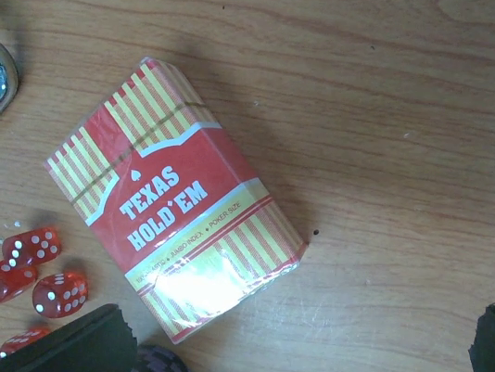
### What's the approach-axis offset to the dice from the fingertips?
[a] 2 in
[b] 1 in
a

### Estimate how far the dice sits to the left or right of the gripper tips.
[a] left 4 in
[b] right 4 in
a

